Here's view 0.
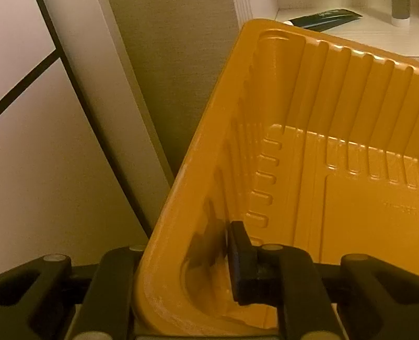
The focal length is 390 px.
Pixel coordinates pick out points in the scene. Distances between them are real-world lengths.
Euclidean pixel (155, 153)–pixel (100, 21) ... 17 cm
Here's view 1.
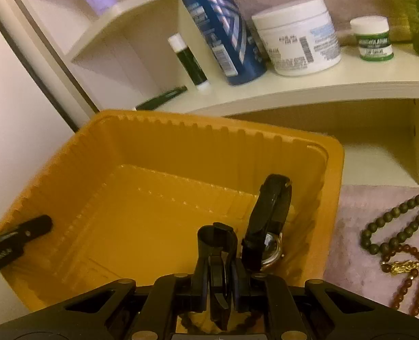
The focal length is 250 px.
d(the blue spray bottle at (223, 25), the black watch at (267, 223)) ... 17 cm
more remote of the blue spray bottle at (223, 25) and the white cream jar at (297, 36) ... the blue spray bottle
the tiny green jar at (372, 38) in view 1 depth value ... 14 cm
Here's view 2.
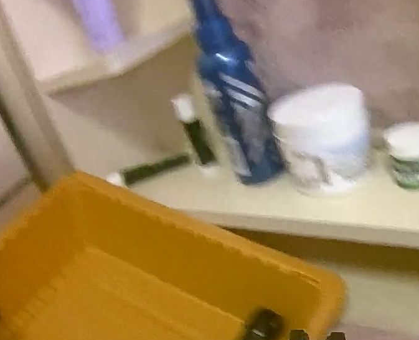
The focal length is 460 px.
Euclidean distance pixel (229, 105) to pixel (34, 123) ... 34 cm
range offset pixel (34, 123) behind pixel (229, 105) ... 24 cm
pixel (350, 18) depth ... 28 cm
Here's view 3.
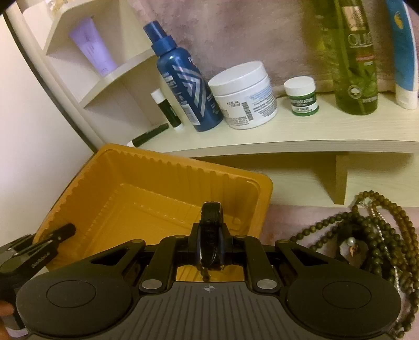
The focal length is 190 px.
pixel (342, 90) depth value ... 13 cm
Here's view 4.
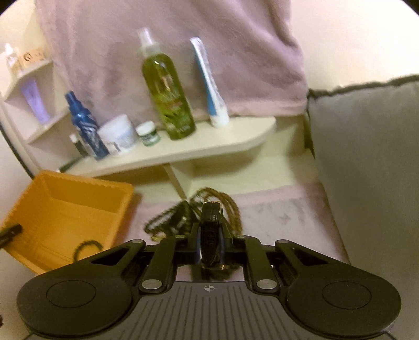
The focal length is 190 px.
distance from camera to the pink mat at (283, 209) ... 27 cm
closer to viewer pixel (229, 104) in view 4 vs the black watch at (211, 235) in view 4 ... the black watch at (211, 235) in view 4
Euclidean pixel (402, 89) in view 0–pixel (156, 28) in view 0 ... 26 cm
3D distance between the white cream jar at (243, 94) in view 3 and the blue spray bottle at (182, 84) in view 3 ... 7 cm
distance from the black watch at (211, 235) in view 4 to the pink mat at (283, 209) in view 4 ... 19 cm
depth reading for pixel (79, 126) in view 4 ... 30 cm
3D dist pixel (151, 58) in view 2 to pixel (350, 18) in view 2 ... 21 cm
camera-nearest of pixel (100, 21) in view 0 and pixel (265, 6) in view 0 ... pixel (265, 6) in view 0
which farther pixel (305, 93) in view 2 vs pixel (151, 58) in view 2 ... pixel (151, 58) in view 2
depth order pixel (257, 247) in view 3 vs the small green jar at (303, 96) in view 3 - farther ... the small green jar at (303, 96) in view 3
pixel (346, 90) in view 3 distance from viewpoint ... 13 cm
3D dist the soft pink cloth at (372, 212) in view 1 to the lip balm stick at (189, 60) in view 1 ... 23 cm
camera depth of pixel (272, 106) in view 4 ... 28 cm
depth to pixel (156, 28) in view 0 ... 39 cm
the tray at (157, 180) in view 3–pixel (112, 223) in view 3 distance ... 10 cm
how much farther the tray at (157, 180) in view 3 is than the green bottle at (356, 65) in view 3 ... 17 cm
